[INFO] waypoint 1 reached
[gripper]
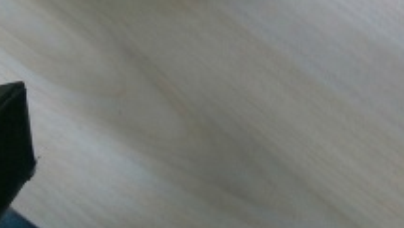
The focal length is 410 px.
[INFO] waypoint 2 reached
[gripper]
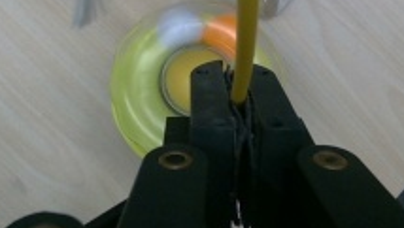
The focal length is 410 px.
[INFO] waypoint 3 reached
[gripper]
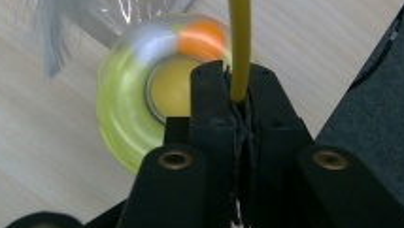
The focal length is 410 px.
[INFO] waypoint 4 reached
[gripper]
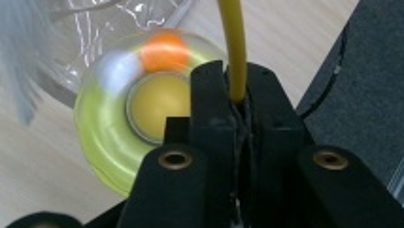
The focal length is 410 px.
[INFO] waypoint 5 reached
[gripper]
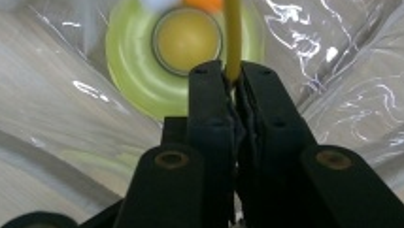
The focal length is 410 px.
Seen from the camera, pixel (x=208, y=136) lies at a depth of 3 inches.
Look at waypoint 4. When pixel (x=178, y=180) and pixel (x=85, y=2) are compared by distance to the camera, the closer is pixel (x=178, y=180).
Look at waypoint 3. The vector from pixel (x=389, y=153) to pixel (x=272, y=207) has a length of 43 inches.
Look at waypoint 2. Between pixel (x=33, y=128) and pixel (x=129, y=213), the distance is 9 inches.
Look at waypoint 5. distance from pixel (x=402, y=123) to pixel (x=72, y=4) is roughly 10 inches
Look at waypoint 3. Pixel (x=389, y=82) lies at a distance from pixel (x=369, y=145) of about 7 inches.
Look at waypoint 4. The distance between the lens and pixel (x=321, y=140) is 46 inches.
